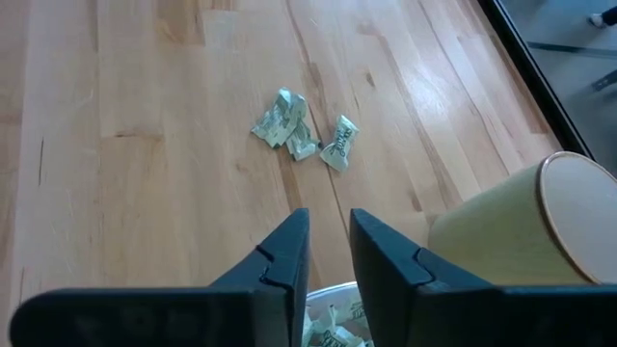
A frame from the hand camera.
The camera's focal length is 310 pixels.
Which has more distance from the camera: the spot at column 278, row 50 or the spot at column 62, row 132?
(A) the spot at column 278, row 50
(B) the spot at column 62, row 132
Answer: (A) the spot at column 278, row 50
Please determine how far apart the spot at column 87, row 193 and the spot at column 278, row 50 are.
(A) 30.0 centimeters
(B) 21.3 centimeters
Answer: (B) 21.3 centimeters
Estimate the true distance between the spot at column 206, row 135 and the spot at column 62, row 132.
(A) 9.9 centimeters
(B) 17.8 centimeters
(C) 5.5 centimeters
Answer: (A) 9.9 centimeters
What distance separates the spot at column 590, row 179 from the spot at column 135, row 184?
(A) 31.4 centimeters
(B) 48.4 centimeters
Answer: (A) 31.4 centimeters
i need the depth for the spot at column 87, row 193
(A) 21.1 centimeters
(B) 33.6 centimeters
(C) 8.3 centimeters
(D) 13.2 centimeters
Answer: (A) 21.1 centimeters
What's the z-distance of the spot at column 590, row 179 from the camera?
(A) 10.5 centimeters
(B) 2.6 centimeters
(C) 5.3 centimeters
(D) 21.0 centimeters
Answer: (D) 21.0 centimeters
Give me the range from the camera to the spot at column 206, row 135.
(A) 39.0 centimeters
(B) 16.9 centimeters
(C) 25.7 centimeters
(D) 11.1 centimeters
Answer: (C) 25.7 centimeters
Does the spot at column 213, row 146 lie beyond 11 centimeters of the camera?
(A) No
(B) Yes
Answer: (B) Yes
